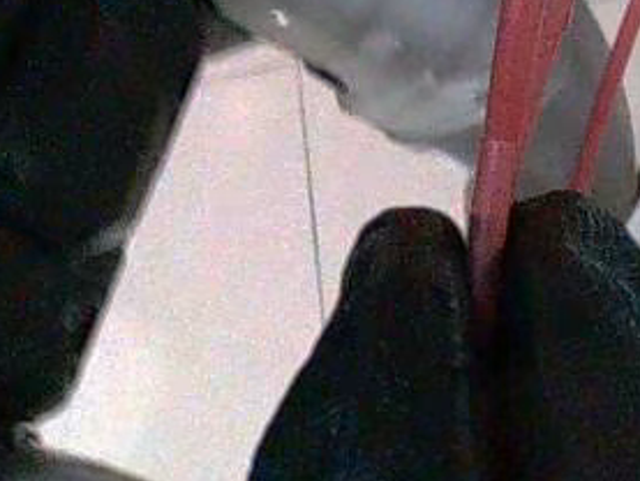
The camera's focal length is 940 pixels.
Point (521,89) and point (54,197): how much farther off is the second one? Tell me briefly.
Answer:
Close to 121 mm.
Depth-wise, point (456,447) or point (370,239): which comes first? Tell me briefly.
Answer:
Point (456,447).
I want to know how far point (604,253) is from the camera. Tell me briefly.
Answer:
Roughly 81 mm from the viewpoint.
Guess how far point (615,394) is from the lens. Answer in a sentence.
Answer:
The camera is 65 mm from point (615,394).
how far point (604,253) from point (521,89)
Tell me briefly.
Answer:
Estimated: 16 mm.
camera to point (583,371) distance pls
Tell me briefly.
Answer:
Looks like 68 mm.
